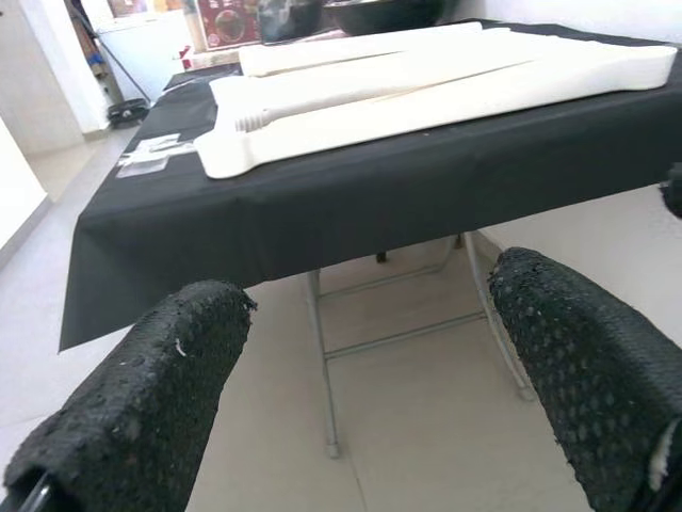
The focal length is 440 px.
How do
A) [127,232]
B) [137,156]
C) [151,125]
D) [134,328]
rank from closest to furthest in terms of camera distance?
[134,328]
[127,232]
[137,156]
[151,125]

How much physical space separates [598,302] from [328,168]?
1.076 ft

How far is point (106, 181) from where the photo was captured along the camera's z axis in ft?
1.483

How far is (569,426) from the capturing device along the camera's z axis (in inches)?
2.90

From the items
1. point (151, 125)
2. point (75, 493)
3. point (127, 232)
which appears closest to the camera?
point (75, 493)

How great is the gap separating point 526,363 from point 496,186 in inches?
13.05

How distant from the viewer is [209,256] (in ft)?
1.254

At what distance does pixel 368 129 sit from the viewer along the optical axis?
0.409 m

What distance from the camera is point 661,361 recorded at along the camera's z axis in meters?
0.061

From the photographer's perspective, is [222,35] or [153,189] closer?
[153,189]

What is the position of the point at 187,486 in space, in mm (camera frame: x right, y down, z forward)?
(-26, 38, 72)

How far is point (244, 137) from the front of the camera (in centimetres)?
39.4

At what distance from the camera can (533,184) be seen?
0.400 metres

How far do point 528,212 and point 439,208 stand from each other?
0.290 ft

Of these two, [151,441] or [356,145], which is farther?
[356,145]

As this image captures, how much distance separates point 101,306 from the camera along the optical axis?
1.273 feet

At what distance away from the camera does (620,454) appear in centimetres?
6.3

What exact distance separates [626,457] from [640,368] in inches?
0.51

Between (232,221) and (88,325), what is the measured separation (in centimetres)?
16.5

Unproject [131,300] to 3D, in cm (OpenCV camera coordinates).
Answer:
(-19.3, 3.9, 38.8)

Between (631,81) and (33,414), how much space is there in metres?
1.465

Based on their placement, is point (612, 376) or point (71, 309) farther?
point (71, 309)

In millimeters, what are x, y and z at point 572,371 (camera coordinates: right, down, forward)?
(38, 19, 73)
